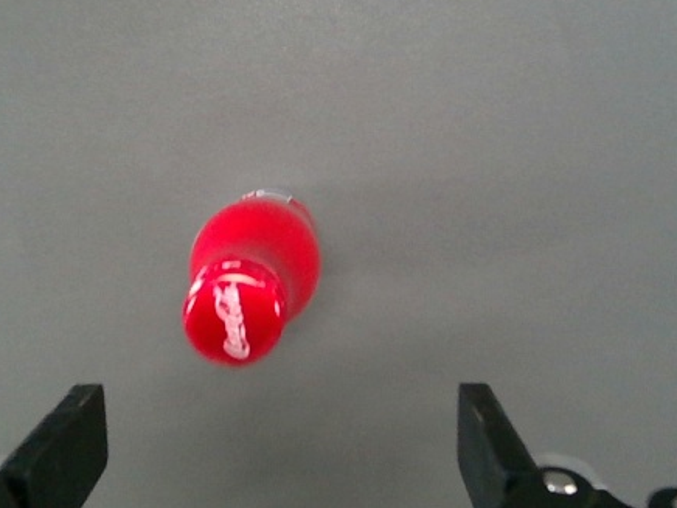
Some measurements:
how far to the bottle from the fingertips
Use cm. Something like 4.4 centimetres.
